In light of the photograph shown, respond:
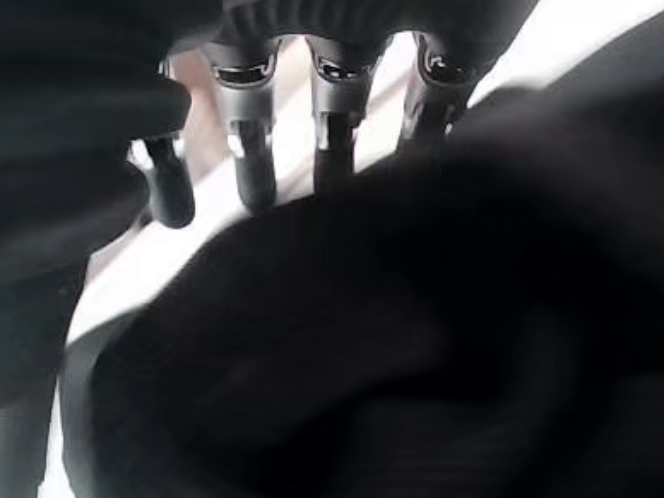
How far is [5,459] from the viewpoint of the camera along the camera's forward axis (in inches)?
2.99

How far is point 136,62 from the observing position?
52 mm

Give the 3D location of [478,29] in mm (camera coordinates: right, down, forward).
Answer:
(25, -38, 102)

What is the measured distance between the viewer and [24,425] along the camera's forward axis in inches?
2.99

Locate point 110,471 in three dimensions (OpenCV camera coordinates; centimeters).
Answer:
(-3.1, 3.1, 7.2)

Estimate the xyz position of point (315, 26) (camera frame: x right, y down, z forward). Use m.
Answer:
(-0.003, -0.033, 0.085)

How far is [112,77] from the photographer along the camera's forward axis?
0.162 feet

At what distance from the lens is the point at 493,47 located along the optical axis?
110mm

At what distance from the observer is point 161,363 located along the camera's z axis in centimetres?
7.7

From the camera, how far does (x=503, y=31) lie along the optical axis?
0.107 m

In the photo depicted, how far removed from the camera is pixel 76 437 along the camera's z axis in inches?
3.00

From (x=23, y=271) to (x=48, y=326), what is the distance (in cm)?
1.8

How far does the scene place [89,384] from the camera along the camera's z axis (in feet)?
0.257

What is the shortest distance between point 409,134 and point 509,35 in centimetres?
4.1

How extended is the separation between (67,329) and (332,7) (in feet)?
0.196

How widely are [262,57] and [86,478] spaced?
7.9 cm
